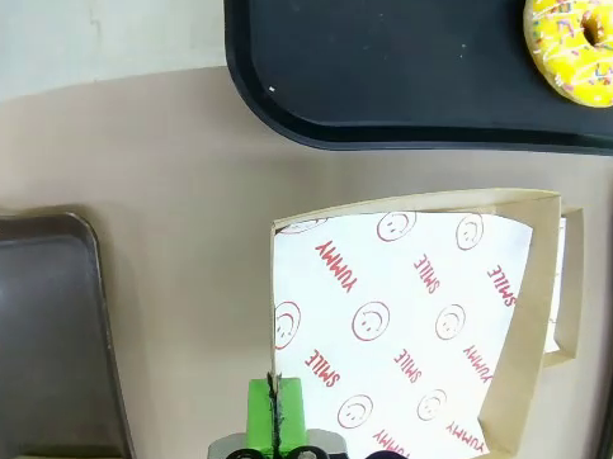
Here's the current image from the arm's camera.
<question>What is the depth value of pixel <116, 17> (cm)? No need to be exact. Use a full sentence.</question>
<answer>The estimated depth of pixel <116, 17> from the camera is 34 cm.</answer>
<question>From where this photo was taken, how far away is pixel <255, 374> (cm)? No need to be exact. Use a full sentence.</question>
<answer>The distance between the lens and pixel <255, 374> is 37 cm.</answer>
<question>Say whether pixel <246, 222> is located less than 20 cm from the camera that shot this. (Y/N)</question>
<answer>N</answer>
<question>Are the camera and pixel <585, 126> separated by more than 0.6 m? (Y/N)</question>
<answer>N</answer>
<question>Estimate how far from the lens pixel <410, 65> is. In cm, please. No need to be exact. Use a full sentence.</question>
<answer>Seen from the camera, pixel <410, 65> lies at a depth of 26 cm.</answer>
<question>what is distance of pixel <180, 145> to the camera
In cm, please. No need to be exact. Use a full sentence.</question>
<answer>Measured from the camera, pixel <180, 145> is 35 cm away.</answer>
